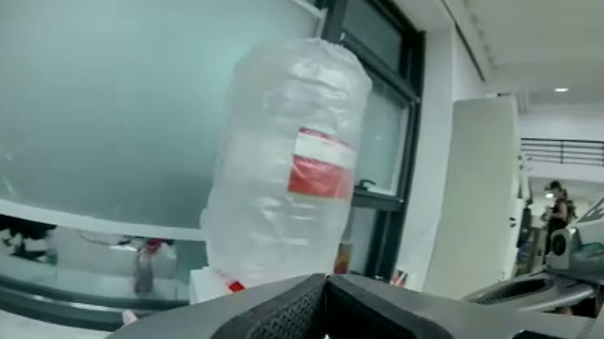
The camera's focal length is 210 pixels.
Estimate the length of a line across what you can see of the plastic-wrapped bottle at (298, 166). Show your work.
Real size ≈ 22.5 cm
Edges: (220, 150), (352, 177)
Size in the image = √((352 − 220)² + (177 − 150)²) = 135 px
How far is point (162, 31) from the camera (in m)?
0.58
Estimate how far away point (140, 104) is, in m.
0.58
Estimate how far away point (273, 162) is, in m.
0.29
